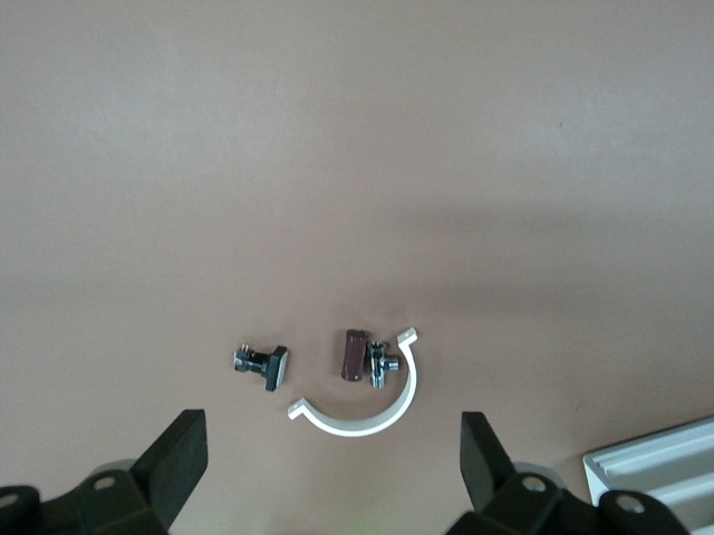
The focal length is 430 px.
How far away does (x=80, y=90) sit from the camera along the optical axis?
1.548 feet

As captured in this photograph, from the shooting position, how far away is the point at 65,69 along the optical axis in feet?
1.529

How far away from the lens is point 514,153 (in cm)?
51.5

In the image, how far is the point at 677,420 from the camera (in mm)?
622

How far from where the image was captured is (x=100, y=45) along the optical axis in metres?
0.462

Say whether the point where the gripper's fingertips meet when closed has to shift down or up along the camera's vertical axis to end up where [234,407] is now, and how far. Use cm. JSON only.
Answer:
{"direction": "down", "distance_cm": 11.8}

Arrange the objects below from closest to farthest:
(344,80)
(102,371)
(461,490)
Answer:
1. (344,80)
2. (102,371)
3. (461,490)

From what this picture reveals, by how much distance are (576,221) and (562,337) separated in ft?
0.513

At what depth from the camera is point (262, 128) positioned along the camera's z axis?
49.2cm

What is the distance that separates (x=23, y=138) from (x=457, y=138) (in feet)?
1.616

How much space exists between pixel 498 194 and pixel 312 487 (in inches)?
18.68

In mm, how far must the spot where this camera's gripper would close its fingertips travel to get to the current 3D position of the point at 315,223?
381

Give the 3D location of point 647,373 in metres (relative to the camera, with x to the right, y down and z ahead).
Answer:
(0.402, 0.143, 0.600)

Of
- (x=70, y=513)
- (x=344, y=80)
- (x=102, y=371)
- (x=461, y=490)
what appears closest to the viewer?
(x=70, y=513)

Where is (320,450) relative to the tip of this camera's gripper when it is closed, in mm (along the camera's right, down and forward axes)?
(-45, 186, 435)

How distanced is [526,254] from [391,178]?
7.78 inches

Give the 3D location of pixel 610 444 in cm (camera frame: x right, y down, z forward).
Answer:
(36.5, 25.1, 62.5)

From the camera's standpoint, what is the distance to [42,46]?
1.507 feet

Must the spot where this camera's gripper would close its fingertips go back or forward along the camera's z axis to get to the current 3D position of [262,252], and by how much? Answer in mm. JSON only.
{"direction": "forward", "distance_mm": 363}

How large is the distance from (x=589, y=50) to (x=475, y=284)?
300mm

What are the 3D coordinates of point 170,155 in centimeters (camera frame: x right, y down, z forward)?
(-21.9, -13.4, 49.4)

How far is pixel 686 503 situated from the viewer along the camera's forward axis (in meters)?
0.542

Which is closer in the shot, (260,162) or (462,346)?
(260,162)

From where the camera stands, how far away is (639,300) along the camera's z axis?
0.571 m

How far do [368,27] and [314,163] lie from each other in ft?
0.522

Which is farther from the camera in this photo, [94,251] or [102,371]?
[102,371]
